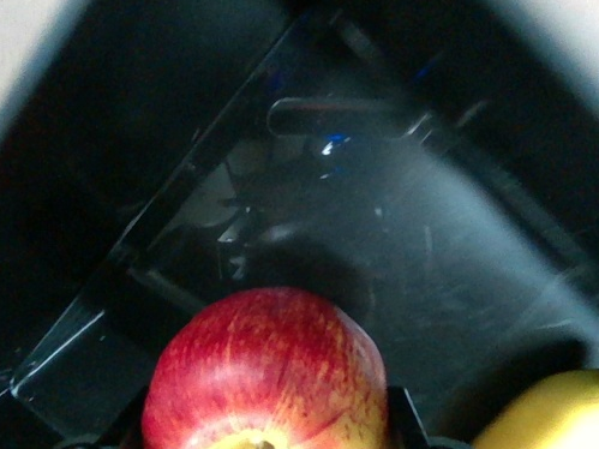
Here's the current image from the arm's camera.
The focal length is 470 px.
| the apple at (263,413) camera range (meters) | 0.115 |
| distance camera to the surface at (54,369) (meters) | 0.211 |
| distance the apple at (263,413) to the surface at (54,369) (meters) | 0.143 |
| range to the surface at (580,364) (meters) | 0.182 |
| further back: the surface at (580,424) or the surface at (88,333) | surface at (88,333) |
